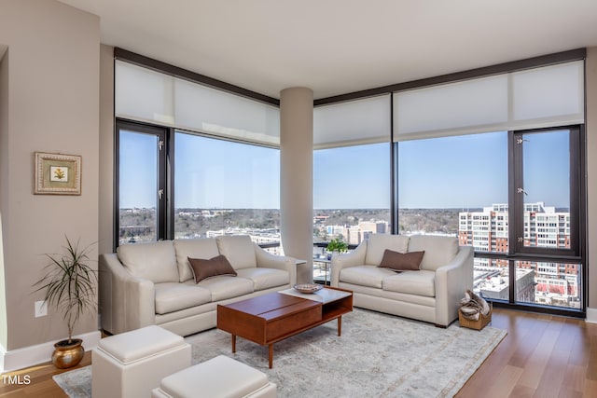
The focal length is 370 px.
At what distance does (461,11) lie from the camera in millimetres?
3457

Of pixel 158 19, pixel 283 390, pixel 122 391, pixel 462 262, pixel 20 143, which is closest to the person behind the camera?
pixel 122 391

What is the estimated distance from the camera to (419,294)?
13.3 ft

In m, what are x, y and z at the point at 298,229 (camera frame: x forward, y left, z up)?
(5.79, -0.01, -0.48)

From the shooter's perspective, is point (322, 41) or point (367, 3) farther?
point (322, 41)

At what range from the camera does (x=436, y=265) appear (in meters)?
4.59

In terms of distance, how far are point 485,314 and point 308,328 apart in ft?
6.50

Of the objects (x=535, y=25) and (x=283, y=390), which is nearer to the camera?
(x=283, y=390)

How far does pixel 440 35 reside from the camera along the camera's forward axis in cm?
396

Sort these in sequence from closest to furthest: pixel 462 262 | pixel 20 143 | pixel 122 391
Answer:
pixel 122 391 → pixel 20 143 → pixel 462 262

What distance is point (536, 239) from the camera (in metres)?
4.61

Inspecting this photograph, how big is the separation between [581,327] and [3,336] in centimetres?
556

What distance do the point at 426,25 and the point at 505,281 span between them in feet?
10.7

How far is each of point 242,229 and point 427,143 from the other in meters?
3.04

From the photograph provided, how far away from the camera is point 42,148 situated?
10.5 ft

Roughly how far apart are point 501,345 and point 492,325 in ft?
1.95

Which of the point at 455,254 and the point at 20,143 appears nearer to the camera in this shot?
the point at 20,143

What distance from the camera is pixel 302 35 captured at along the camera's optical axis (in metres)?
3.99

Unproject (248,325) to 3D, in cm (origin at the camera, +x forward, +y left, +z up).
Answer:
(300, 40, -102)

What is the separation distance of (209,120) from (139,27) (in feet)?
5.28

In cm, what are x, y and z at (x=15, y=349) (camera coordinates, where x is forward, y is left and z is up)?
(300, 229, -122)

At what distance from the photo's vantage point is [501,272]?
15.7 feet

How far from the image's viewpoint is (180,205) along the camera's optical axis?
488 cm
